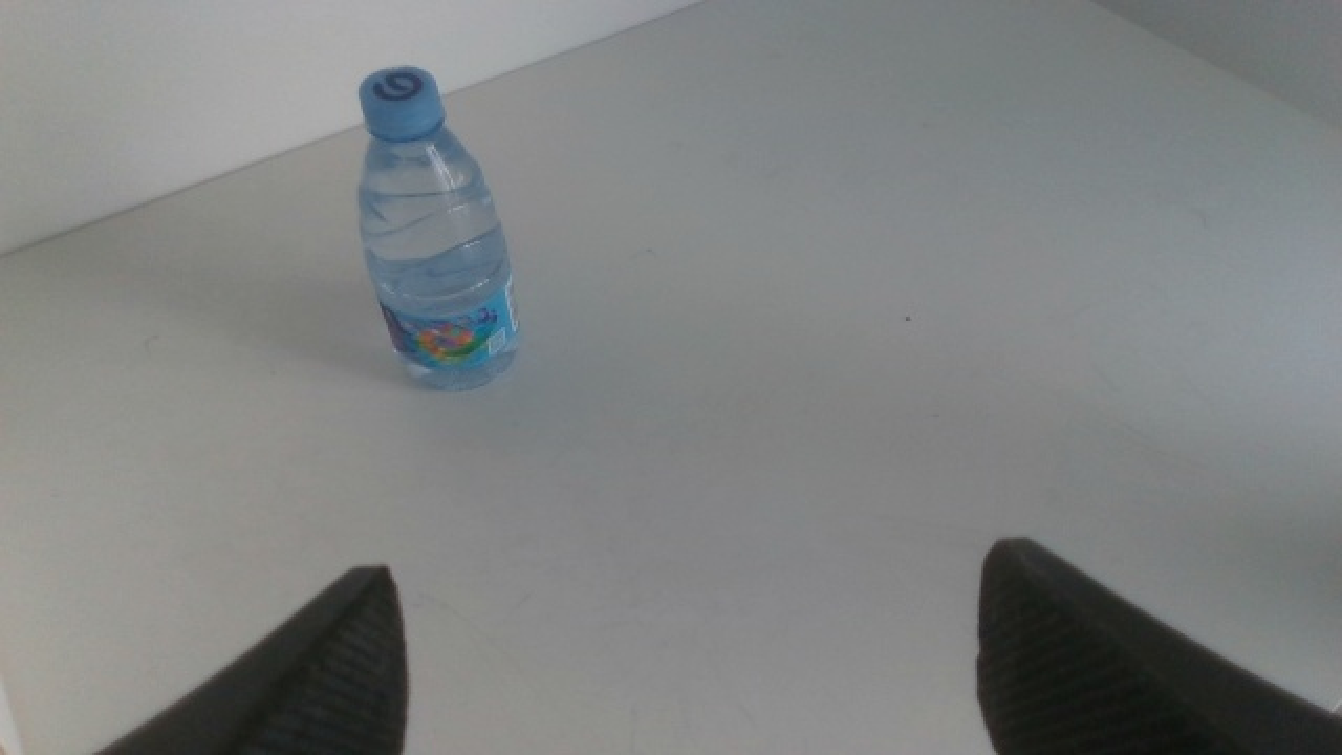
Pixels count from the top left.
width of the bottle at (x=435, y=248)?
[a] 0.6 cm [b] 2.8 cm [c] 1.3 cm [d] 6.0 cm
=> d
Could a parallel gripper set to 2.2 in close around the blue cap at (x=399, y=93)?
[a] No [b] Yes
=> b
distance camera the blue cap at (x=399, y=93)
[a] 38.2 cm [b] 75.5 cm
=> a
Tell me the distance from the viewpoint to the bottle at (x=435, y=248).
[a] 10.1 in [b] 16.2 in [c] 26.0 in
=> b
